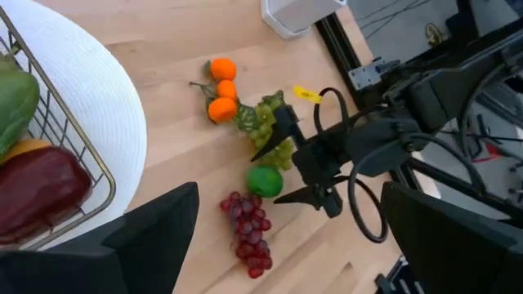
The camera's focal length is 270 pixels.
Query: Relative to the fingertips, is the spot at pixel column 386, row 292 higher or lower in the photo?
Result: Lower
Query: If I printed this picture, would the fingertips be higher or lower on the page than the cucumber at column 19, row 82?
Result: Lower
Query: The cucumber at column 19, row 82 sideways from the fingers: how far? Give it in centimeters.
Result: 21.6 cm left
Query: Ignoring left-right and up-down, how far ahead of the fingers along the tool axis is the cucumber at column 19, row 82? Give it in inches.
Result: Approx. 5.1 in
